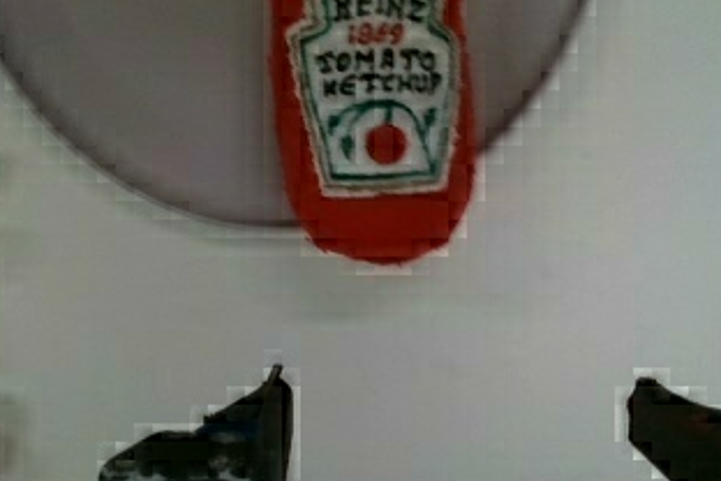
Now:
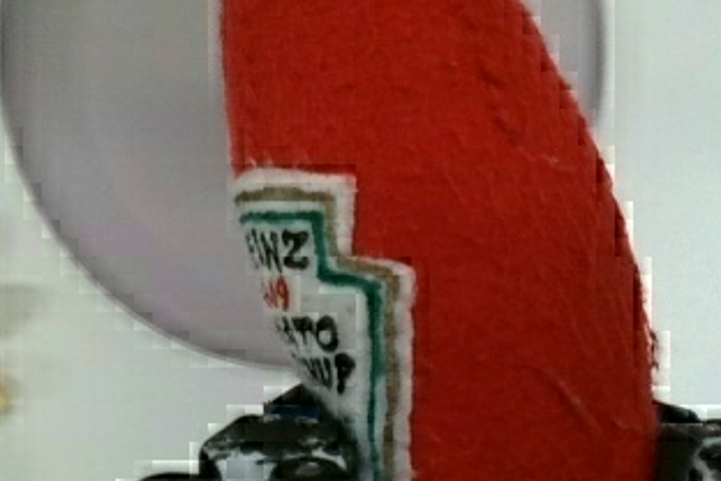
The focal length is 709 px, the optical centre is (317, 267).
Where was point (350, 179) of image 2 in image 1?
out of view
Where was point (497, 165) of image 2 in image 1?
out of view
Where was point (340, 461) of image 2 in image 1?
on the gripper
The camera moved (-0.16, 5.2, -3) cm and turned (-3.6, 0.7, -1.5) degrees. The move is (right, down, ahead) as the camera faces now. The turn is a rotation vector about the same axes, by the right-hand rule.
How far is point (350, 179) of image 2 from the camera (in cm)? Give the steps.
Same point in image 1: out of view, so can't triangulate
Estimated depth ≈ 11.6 cm
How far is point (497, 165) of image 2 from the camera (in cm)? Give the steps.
Same point in image 1: out of view, so can't triangulate
Estimated depth ≈ 11.5 cm
